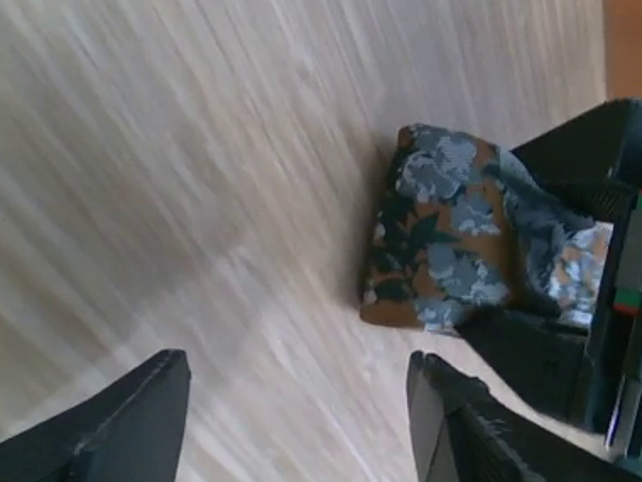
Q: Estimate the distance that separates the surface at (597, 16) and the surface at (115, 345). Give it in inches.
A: 10.1 in
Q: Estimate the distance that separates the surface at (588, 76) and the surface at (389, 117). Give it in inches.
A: 5.7 in
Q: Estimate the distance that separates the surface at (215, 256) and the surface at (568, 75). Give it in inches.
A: 7.8 in
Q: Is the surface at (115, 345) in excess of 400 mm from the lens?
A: no
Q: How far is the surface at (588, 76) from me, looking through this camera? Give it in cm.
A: 30.9 cm
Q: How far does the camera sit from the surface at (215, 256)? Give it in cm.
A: 17.1 cm
